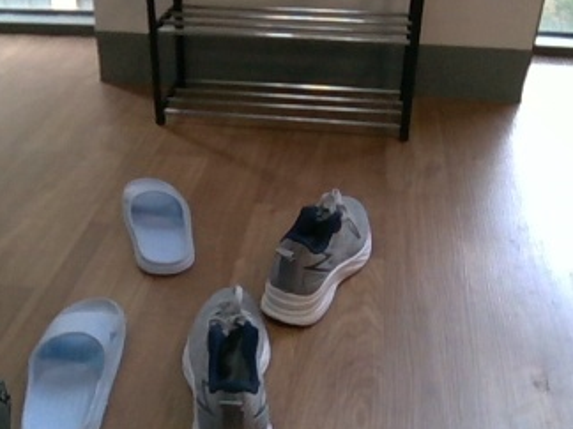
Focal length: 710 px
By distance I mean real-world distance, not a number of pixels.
Query: Give me the direct distance from the spot at pixel x=520, y=94 to the spot at pixel x=59, y=373.
Result: 1231mm.
Query: Quick one: depth of the spot at pixel x=59, y=373?
Result: 797mm.
Query: If I'm looking through this camera, how far away is the spot at pixel x=133, y=276?
Result: 998mm.
Query: From this vantage point, how far off is the spot at pixel x=520, y=94?
Result: 1626mm.
Query: At what distance from the camera does the spot at pixel x=460, y=341 appear?
Result: 897mm.
Query: Find which of the spot at pixel x=276, y=230 and the spot at pixel x=244, y=138 lies farther from the camera.
Result: The spot at pixel x=244, y=138.
